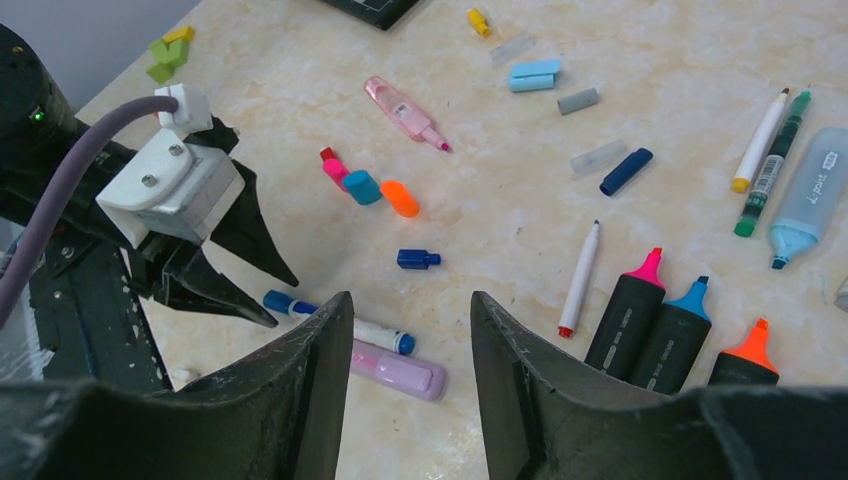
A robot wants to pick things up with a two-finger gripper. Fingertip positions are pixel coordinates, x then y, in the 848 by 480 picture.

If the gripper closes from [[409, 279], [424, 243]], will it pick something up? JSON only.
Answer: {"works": true}

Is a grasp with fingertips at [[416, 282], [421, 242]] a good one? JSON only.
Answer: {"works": true}

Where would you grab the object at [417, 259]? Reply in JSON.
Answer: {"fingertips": [[416, 281], [425, 242]]}

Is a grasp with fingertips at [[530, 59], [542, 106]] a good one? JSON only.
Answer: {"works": true}

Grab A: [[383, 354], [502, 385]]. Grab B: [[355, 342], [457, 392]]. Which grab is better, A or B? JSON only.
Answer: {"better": "B", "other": "finger_hits_object"}

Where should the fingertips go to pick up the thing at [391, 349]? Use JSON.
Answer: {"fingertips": [[386, 404], [416, 321]]}

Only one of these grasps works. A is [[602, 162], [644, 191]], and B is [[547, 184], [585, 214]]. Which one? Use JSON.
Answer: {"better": "A", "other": "misses"}

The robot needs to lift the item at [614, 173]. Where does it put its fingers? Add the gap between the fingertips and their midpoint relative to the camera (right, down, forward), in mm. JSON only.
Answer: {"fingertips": [[606, 161], [644, 187]], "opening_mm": 35, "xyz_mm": [146, -50, 315]}

